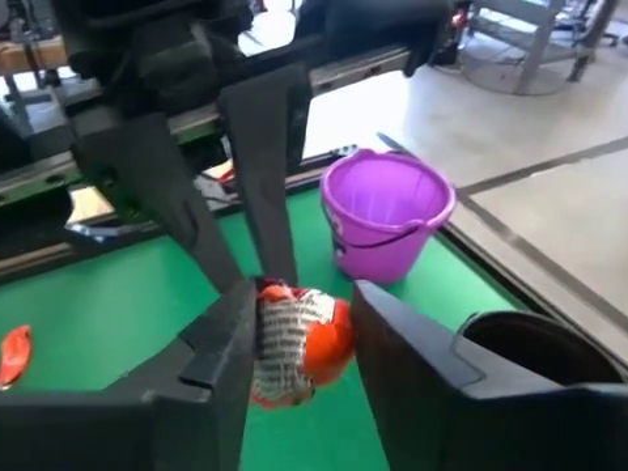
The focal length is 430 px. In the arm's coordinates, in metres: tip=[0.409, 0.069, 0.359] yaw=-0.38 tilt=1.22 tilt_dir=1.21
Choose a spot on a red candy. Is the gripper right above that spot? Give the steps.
Red candy: pixel (295, 343)
Going straight down, the gripper lands at: (315, 305)
Gap right in the picture ≈ -0.005 m
Gap up in the picture ≈ -0.011 m
Picture right, in the arm's axes = (cos(yaw), sin(yaw)) = (cos(-0.38), sin(-0.38)) = (0.929, -0.371)
Picture up, in the arm's axes = (-sin(yaw), cos(yaw)) = (0.371, 0.929)
Move = gap right × picture right + gap up × picture up = -0.005 × (0.929, -0.371) + (-0.011) × (0.371, 0.929) = (-0.009, -0.008) m
Goal = tip + move = (0.409, 0.069) + (-0.009, -0.008) = (0.400, 0.061) m
Distance to move = √((-0.009)² + (-0.008)²) = 0.012 m
Lined up (within 0.02 m)? 0.012 < 0.02, so yes
